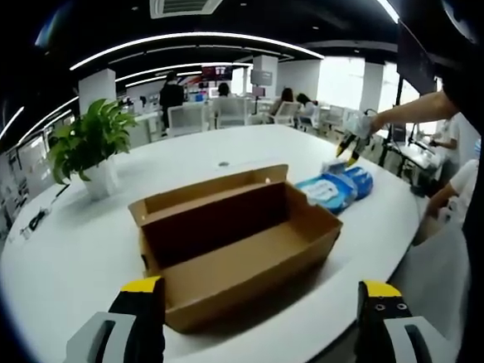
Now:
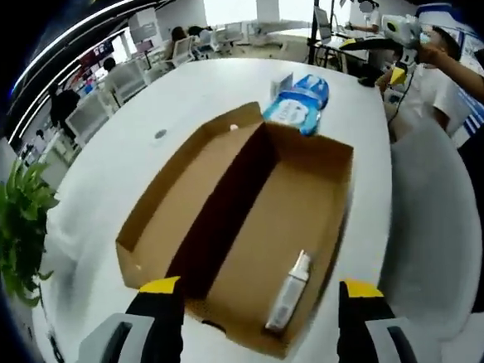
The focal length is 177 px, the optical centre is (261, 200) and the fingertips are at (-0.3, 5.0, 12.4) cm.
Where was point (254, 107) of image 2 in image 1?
[284, 169]
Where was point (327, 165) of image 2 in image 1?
[313, 229]
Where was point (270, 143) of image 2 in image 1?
[284, 202]
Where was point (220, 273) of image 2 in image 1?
[186, 261]
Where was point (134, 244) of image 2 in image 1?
[153, 211]
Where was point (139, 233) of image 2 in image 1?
[161, 208]
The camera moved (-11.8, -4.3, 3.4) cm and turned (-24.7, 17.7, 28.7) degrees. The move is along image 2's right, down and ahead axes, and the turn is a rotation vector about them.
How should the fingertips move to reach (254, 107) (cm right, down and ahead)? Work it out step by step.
In image 1: (284, 169)
Lens distortion: large, but it has little effect on this depth
Without the rotation = (284, 169) rotated by (24.7, -17.7, -28.7) degrees = (185, 85)
Shift in x = 185 − 254 = -69 px
Pixels from centre = 185 − 261 = -76 px
Depth = (focal length × move right − pixels from centre × move ahead) / shift = (177 × (-11.8) − (-76) × 3.4) / (-69) = (-2088.6 − (-258.4)) / (-69) = -1830.2 / (-69) = 26.5 cm
Right of the camera ≈ -1.2 cm
Down from the camera ≈ -15.5 cm
Offset = (right, down, depth) − fingertips = (-1.2, -15.5, 26.5) − (-0.3, 5.0, 12.4) = (-0.9, -20.5, 14.1) cm
If I closed now, would that point be between the fingertips? no
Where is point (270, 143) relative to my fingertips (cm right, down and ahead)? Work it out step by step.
In image 1: (284, 202)
Lens distortion: small
Without the rotation = (284, 202) rotated by (24.7, -17.7, -28.7) degrees = (207, 125)
Shift in x = 207 − 270 = -63 px
Pixels from centre = 207 − 261 = -54 px
Depth = (focal length × move right − pixels from centre × move ahead) / shift = (177 × (-11.8) − (-54) × 3.4) / (-63) = (-2088.6 − (-183.6)) / (-63) = -1905 / (-63) = 30.2 cm
Right of the camera ≈ 1.6 cm
Down from the camera ≈ -10.0 cm
Offset = (right, down, depth) − fingertips = (1.6, -10.0, 30.2) − (-0.3, 5.0, 12.4) = (1.9, -15.0, 17.8) cm
If I closed now, would that point be between the fingertips? no
